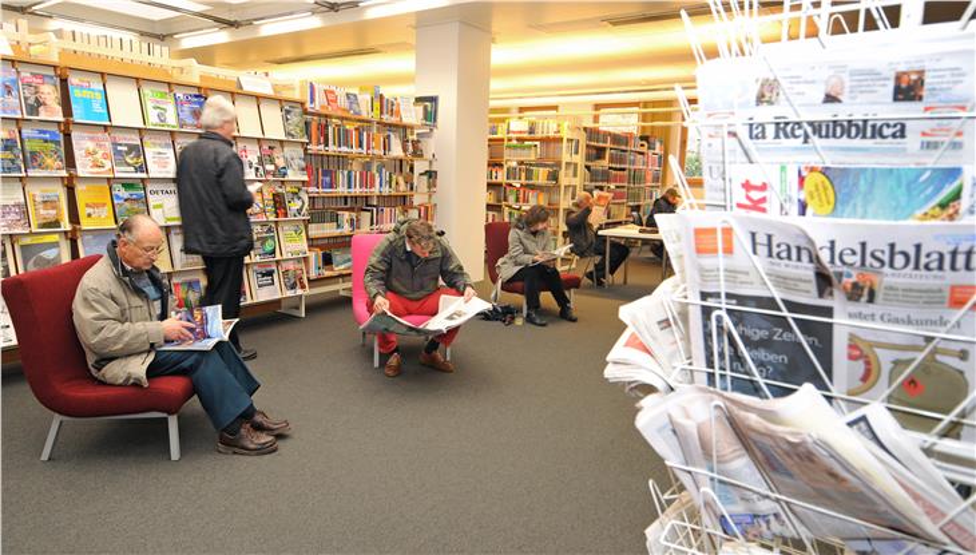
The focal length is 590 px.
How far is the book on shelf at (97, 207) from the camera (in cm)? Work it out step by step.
Edge pixels: (94, 181), (94, 228)
Physical size ≈ 30.7 cm
Size in pixels = 228 − 181 = 47 px
Distance = focal length × physical size / size in pixels = 590 × 30.7 / 47 = 385.4 cm
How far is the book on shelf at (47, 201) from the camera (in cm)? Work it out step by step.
Edge pixels: (46, 178), (46, 230)
Physical size ≈ 32.5 cm
Size in pixels = 230 − 178 = 52 px
Distance = focal length × physical size / size in pixels = 590 × 32.5 / 52 = 368.8 cm
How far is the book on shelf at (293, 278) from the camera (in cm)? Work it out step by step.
Edge pixels: (293, 259), (293, 294)
Physical size ≈ 31.5 cm
Size in pixels = 294 − 259 = 35 px
Distance = focal length × physical size / size in pixels = 590 × 31.5 / 35 = 531.0 cm
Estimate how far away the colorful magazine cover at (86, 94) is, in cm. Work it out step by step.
Edge pixels: (84, 72), (91, 123)
Physical size ≈ 33.2 cm
Size in pixels = √((91 − 84)² + (123 − 72)²) = 51 px
Distance = focal length × physical size / size in pixels = 590 × 33.2 / 51 = 384.1 cm
